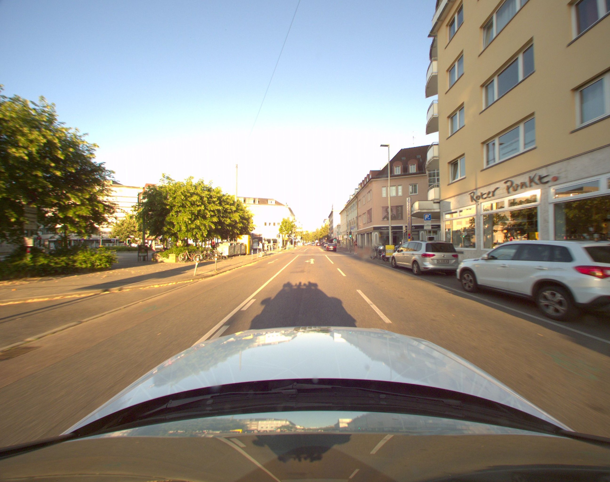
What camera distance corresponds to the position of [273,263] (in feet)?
56.6

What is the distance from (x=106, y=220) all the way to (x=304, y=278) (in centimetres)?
1113

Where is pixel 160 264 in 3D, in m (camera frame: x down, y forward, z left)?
(1.69, 15.71, 10.22)

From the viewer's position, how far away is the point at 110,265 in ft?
41.3

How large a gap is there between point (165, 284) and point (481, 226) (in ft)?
51.8

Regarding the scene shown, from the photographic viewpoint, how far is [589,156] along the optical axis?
7.63 m

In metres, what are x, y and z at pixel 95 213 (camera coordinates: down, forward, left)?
(-1.36, 11.84, 11.08)

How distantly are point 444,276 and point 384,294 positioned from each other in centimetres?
509

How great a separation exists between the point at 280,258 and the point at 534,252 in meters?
18.7

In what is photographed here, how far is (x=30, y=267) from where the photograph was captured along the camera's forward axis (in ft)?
31.6

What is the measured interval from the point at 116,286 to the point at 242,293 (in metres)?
4.99

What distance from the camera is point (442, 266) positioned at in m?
9.94

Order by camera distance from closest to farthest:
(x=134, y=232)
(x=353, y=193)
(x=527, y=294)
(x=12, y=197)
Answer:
(x=527, y=294)
(x=12, y=197)
(x=134, y=232)
(x=353, y=193)

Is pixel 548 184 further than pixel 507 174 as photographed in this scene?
No

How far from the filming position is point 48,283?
866 cm

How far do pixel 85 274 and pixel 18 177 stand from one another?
15.1 feet

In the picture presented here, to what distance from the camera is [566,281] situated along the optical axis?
14.3 feet

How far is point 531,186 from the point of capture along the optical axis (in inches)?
381

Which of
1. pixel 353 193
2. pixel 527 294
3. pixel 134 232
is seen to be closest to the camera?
pixel 527 294

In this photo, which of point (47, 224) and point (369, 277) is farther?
point (47, 224)

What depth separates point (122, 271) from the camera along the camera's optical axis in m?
12.0

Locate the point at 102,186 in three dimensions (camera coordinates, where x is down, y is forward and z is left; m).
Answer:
(-2.85, 12.49, 11.30)

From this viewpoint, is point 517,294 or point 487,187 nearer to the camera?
point 517,294
